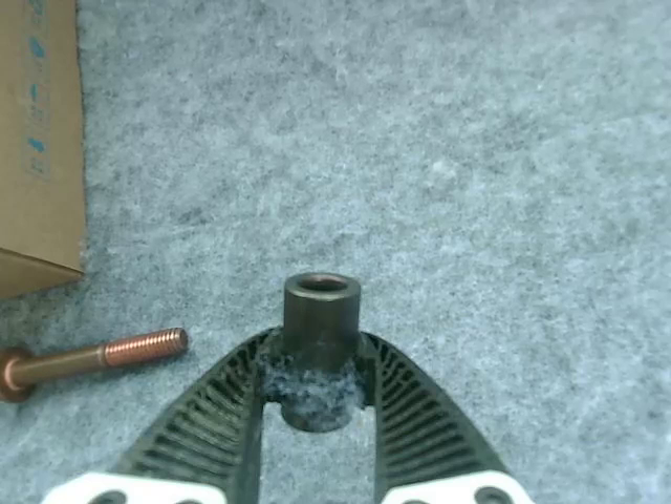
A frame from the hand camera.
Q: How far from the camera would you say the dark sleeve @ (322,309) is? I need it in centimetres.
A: 10.2 cm
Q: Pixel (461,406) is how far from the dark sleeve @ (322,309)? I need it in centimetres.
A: 7.2 cm
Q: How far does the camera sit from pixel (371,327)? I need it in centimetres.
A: 16.0 cm
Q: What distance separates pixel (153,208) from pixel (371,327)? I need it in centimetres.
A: 10.0 cm
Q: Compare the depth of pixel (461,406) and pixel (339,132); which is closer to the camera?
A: pixel (461,406)
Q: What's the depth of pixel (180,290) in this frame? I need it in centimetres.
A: 17.8 cm
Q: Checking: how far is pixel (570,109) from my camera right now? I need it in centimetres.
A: 16.5 cm
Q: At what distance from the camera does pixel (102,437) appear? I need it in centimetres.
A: 17.0 cm
